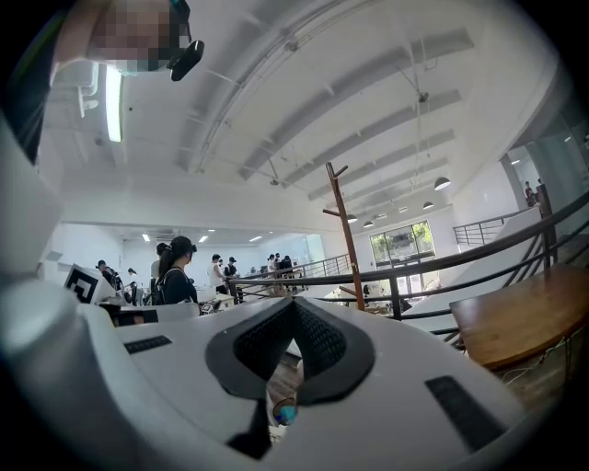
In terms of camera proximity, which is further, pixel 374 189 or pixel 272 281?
pixel 374 189

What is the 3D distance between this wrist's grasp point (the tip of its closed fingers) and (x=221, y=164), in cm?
351.6

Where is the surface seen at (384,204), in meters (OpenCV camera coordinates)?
(4.223, -1.206, 5.848)

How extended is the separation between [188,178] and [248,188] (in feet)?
5.308

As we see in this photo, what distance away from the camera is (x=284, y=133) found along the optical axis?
2483mm

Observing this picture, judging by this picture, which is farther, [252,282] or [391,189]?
[391,189]

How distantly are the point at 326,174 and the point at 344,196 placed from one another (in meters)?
1.729

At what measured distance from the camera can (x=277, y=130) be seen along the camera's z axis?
238.8 centimetres

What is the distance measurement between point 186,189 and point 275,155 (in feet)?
7.178

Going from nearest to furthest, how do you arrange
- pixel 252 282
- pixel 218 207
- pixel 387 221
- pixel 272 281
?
pixel 272 281
pixel 252 282
pixel 218 207
pixel 387 221

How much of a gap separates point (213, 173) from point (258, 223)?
1.731 meters

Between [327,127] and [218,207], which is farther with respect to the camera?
[218,207]

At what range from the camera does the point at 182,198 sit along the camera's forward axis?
98.44 inches

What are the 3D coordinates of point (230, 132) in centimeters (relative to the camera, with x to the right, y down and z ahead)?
(-117.7, -177.8, 209.3)

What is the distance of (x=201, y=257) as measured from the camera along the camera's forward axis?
14.475 feet

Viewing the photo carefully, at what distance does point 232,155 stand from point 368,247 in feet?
22.657

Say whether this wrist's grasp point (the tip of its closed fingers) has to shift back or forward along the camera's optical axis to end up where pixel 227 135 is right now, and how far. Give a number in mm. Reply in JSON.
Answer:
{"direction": "forward", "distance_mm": 2022}

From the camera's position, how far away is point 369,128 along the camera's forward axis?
103.24 inches

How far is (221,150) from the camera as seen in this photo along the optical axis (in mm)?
2413

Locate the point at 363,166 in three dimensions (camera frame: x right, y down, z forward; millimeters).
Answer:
(2256, -2070, 4034)

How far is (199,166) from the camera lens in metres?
2.470

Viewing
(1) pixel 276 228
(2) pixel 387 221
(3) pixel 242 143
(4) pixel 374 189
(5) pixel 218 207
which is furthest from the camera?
(2) pixel 387 221

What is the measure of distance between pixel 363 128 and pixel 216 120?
10.070ft

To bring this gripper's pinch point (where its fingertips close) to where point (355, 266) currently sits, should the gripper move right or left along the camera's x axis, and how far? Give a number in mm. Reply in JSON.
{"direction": "right", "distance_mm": 283}

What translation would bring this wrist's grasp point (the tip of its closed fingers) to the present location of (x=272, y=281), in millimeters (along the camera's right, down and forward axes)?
(-286, 623, 1654)

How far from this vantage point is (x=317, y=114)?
2011 millimetres

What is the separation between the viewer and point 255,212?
12.426ft
